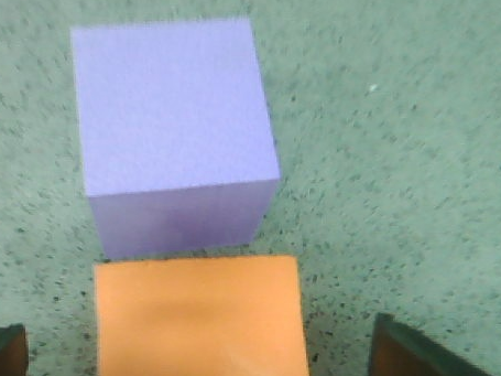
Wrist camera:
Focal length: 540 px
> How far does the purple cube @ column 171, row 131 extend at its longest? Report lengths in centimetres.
About 8.5 centimetres.
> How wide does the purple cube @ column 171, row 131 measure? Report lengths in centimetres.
Probably around 6.0 centimetres.
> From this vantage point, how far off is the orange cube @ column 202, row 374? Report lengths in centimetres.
Roughly 14.6 centimetres.
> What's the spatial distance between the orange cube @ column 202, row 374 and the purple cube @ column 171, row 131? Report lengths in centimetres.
Around 7.5 centimetres, point to point.
